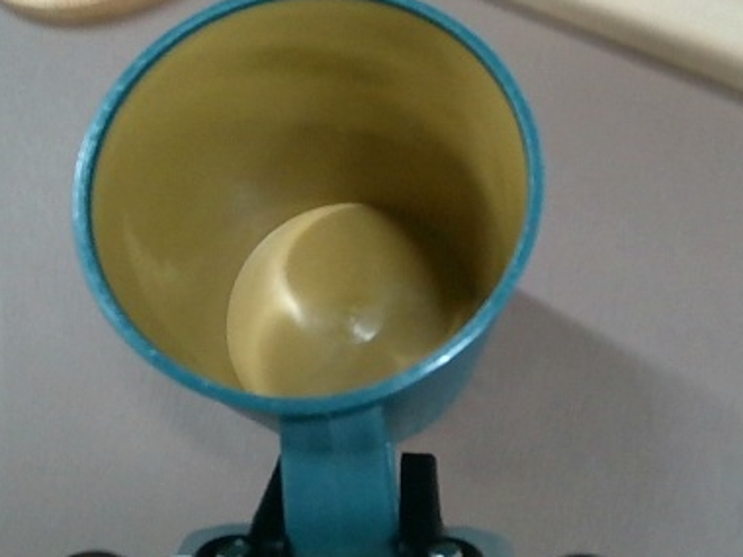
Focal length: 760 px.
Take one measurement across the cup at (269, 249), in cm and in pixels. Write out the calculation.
True size ≈ 7.2 cm
Edge pixels: (77, 166), (484, 343)
Size in the image = √((484 - 77)² + (343 - 166)²) = 444 px
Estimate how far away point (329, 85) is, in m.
0.158
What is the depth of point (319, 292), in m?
0.199
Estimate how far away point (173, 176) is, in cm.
15.1
